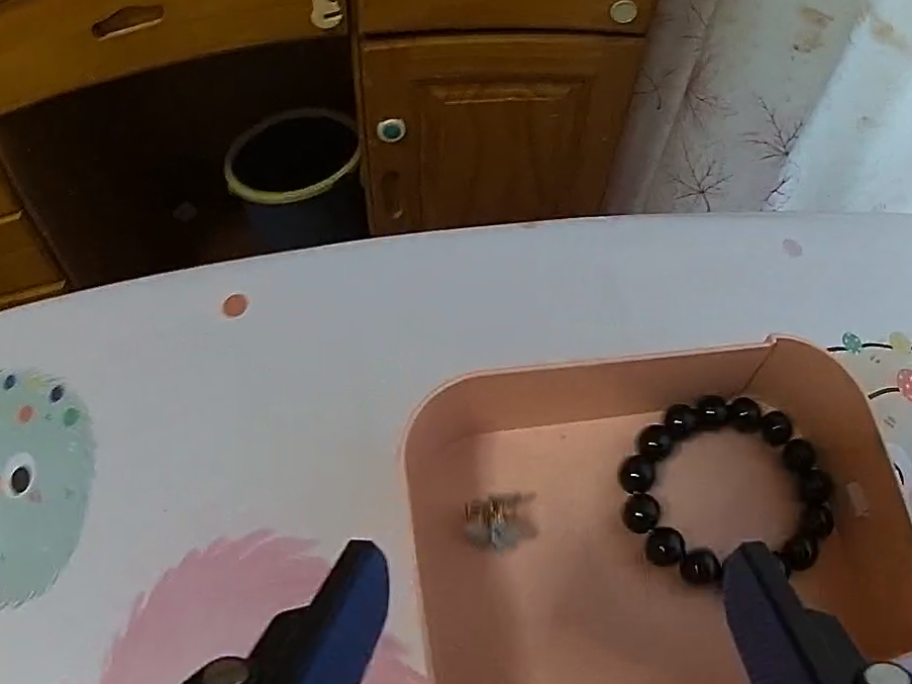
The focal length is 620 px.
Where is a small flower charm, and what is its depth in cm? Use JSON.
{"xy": [498, 519], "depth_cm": 22.5}
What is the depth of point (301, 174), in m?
0.91
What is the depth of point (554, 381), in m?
0.22
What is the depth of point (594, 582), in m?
0.22
